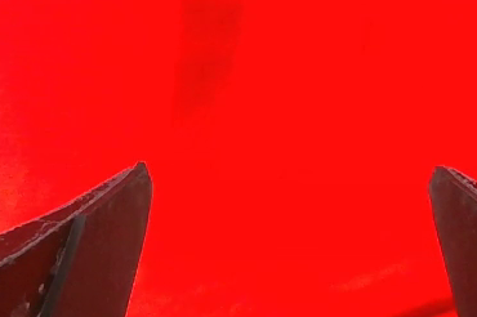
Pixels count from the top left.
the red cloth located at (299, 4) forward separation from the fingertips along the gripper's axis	0.052 m
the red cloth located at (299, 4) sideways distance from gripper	Right by 0.004 m
